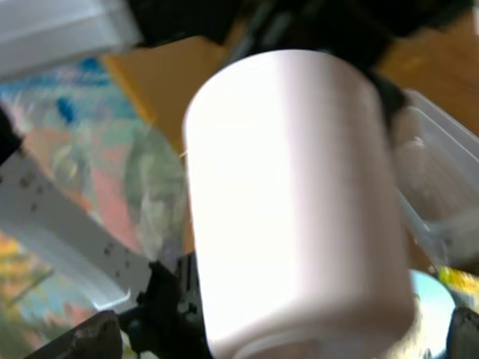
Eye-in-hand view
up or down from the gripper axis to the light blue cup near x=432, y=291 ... down
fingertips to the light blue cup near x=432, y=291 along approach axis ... 27.7 cm
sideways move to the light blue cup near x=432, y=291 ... 16.5 cm right
